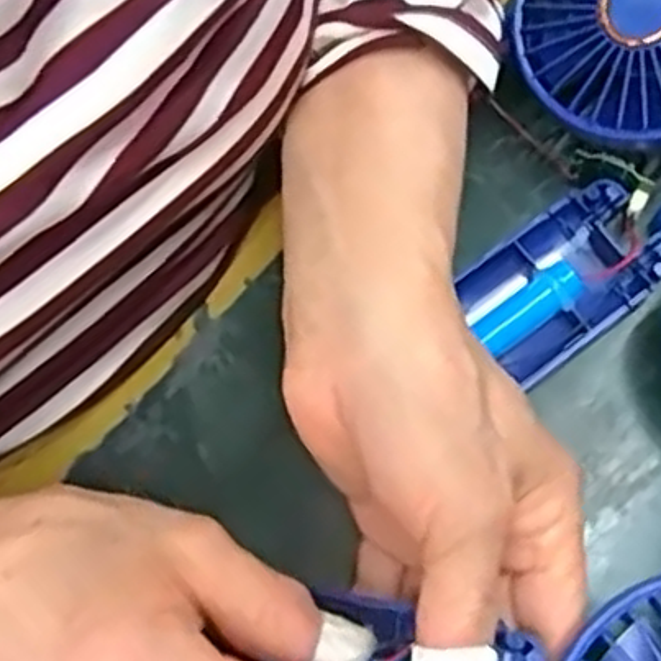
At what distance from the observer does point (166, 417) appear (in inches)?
13.23

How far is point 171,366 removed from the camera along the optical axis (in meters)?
0.34

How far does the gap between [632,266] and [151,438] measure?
0.17 m

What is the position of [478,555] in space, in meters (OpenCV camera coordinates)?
(0.038, 0.055, 0.242)

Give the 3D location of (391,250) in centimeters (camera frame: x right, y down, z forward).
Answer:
(1.7, -2.2, 25.8)

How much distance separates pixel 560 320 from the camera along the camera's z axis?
12.91 inches

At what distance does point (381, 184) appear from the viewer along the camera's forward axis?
0.891ft

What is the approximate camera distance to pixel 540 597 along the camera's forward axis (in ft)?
0.88

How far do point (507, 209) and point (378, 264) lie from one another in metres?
0.11

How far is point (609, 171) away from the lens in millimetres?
328

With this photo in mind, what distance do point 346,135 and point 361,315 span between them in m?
0.06

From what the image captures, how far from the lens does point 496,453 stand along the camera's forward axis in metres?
0.24

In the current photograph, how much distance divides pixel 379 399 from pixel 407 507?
0.03 meters

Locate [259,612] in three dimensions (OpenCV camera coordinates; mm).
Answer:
(-16, 71, 256)

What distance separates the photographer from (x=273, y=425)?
1.089 ft

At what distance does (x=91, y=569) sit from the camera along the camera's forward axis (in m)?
0.24
